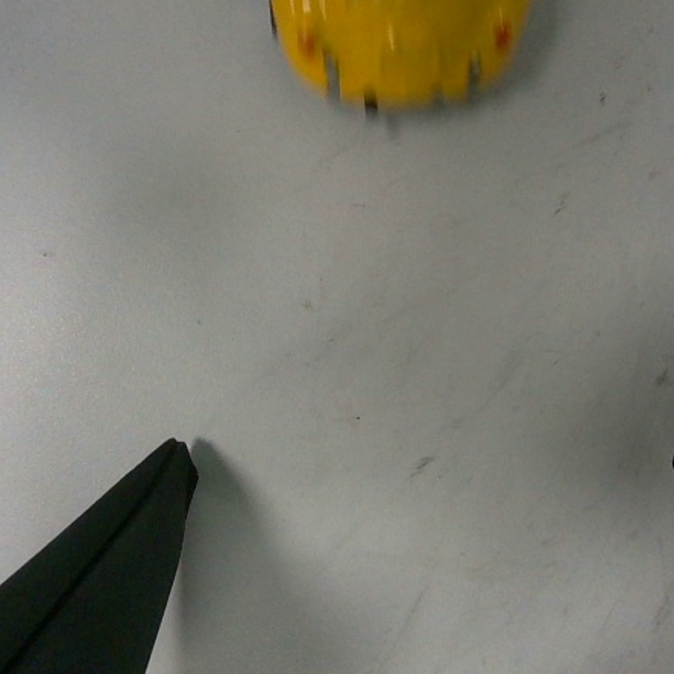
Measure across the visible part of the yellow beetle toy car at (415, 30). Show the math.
Actual span ≈ 4.3 cm
Endpoints: (272, 30), (522, 30)
Apparent span = 522 − 272 = 250 px
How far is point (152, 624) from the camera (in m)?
0.087
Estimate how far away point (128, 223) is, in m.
0.105
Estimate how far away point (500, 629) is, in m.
0.108
